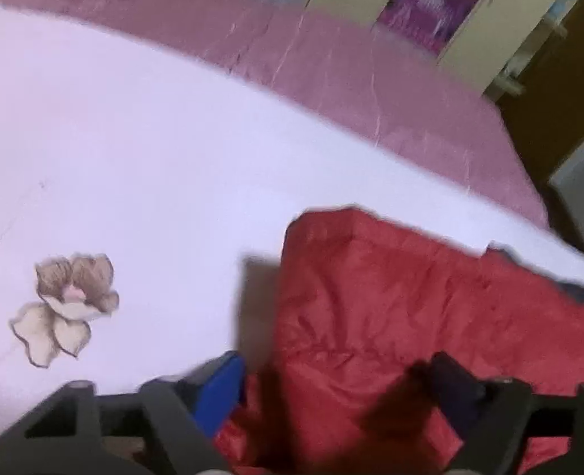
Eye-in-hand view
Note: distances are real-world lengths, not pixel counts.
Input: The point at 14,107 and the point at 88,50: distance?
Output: 7.7 cm.
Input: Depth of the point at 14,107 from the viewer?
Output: 17.6 cm.
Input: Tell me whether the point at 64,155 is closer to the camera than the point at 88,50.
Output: Yes.
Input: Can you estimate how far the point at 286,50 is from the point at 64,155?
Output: 97.5 cm.
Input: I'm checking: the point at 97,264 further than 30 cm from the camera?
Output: No.
